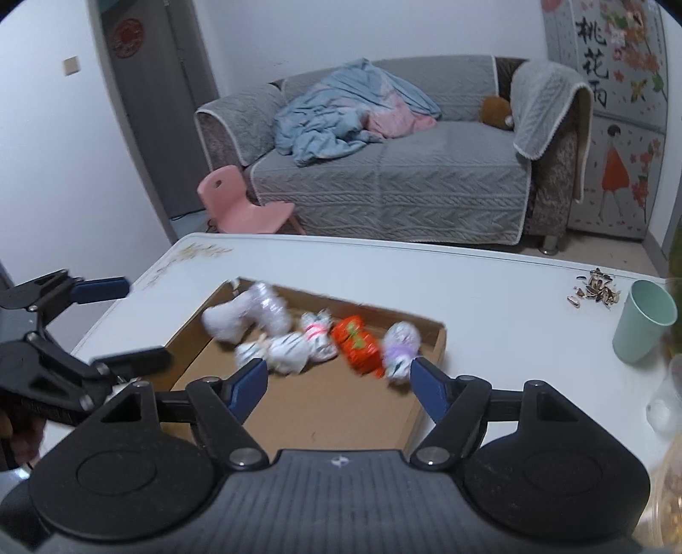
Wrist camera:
Looking at the white table at 490,298 and the shallow brown cardboard tray at 355,408, what sits nearer the lens is the shallow brown cardboard tray.
The depth of the purple-white toy at 401,346 is 11.8 inches.
Physically, the purple-white toy at 401,346 is about 2.5 inches in length.
Relative to the camera, the orange packet at 357,344 sits at a depth of 12.8 inches.
